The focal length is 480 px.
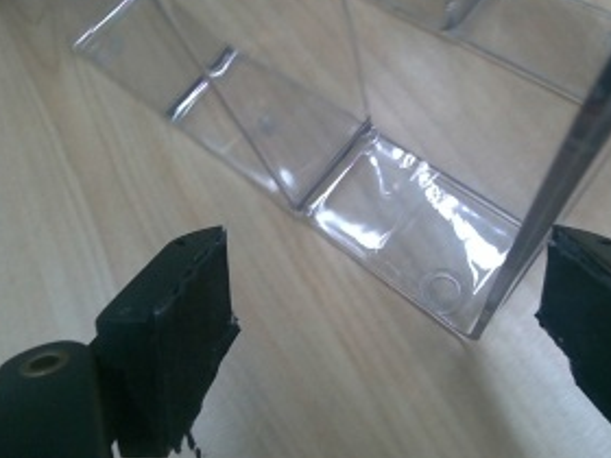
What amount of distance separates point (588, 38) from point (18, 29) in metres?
0.284

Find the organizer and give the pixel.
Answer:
(409, 219)

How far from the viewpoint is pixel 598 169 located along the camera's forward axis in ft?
0.532

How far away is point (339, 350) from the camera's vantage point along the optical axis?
16.5cm

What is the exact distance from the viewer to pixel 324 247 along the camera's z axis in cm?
17.9

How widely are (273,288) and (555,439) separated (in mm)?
106

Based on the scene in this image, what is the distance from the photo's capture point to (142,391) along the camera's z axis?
71mm

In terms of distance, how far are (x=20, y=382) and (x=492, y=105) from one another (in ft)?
0.576

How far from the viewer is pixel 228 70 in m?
0.222

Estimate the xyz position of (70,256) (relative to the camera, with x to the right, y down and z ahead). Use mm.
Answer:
(-98, 11, 208)

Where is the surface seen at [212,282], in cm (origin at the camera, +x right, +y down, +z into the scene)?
(-1.7, 1.0, 9.0)

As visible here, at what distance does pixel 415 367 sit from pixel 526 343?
1.47 inches

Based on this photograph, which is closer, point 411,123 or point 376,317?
point 376,317

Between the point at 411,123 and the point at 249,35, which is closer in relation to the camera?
the point at 411,123

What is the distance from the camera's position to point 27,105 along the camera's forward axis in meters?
0.246

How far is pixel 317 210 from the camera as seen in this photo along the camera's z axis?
0.608 ft

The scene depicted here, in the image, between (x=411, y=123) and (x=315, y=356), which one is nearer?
(x=315, y=356)

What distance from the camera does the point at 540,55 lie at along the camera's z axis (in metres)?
0.184
